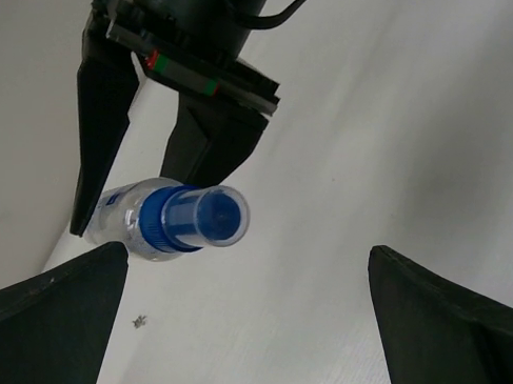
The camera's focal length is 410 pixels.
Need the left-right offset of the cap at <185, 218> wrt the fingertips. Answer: Estimate: 1.7 cm to the left.
